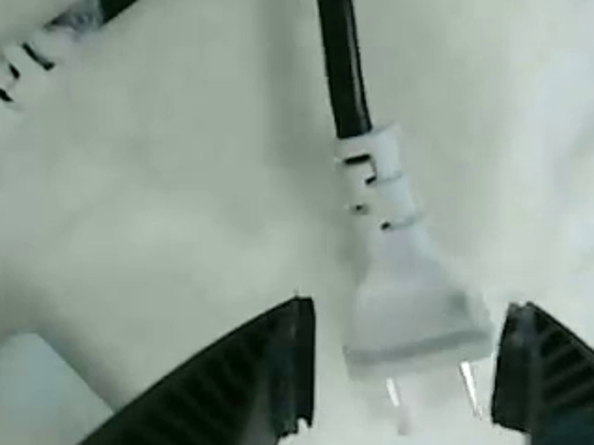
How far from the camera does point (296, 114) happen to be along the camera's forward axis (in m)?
0.13

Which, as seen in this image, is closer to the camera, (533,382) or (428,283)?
(533,382)

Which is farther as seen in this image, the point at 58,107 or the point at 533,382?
the point at 58,107

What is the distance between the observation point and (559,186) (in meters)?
0.14

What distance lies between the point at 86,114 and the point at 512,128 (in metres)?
0.07

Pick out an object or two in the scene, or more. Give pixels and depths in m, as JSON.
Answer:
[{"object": "plug", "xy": [413, 313], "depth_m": 0.138}, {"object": "white socket", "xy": [23, 404], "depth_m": 0.131}]

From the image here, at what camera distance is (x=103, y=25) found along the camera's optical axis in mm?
129

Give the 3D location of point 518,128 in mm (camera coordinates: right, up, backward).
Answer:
(35, 15, -133)

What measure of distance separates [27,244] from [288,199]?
1.68 inches

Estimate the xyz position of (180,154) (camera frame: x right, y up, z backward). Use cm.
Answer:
(-1.8, 1.1, -13.6)

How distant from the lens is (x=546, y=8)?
5.04 inches

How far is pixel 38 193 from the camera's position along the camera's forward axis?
0.14 m

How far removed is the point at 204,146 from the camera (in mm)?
136

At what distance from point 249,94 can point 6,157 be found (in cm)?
3.9

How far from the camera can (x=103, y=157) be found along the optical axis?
0.14 m

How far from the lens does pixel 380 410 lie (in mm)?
146

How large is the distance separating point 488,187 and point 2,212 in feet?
0.26
